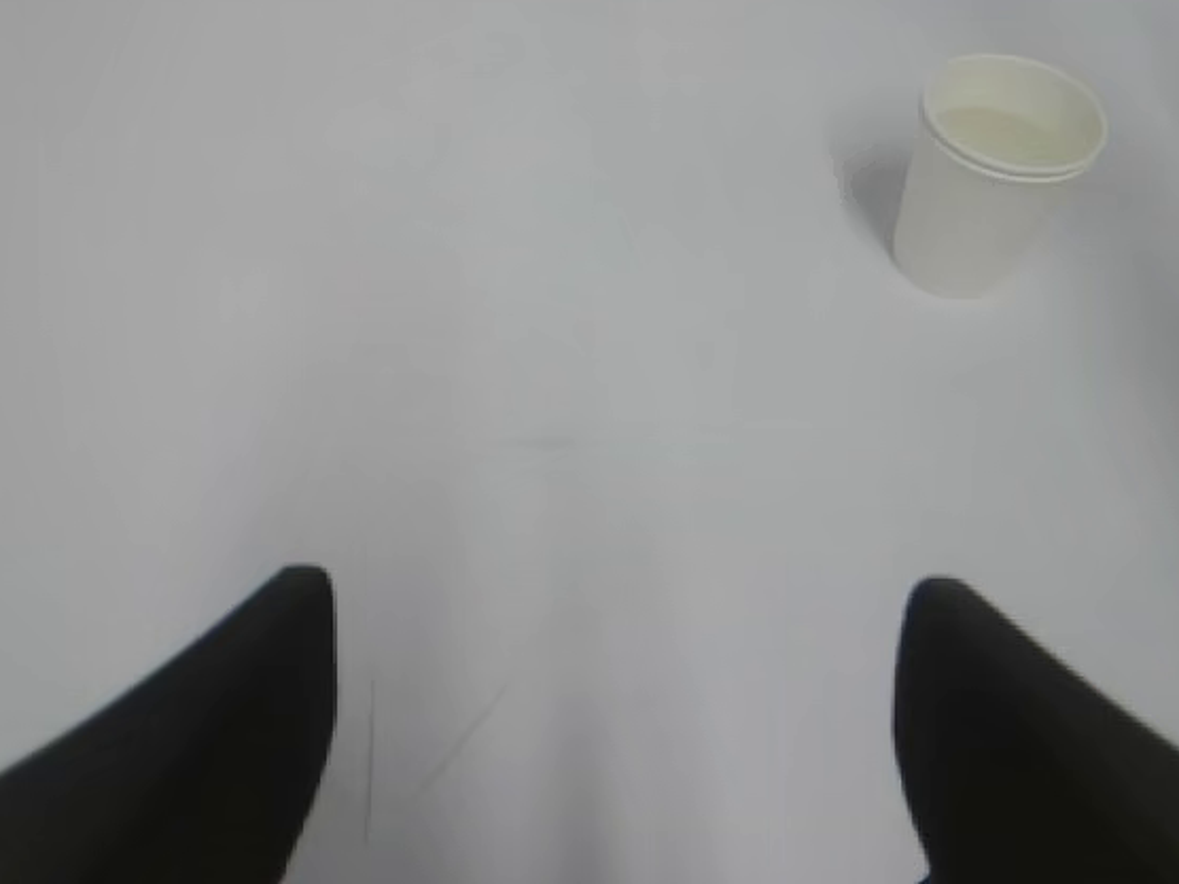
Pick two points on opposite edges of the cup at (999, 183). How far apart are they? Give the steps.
Real size ≈ 6.0 cm
Opposite edges: (920, 124), (1044, 217)
Size in the image = √((1044 − 920)² + (217 − 124)²) = 155 px
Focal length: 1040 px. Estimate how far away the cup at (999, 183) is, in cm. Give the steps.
Distance = focal length × real size ÷ size in the image = 1040 × 6.0 ÷ 155 = 40.3 cm
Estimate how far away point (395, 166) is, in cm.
49.6
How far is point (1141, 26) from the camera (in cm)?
59.7
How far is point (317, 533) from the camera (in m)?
0.371
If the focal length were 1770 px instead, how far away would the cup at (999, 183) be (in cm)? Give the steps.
Distance = focal length × real size ÷ size in the image = 1770 × 6.0 ÷ 155 = 68.5 cm
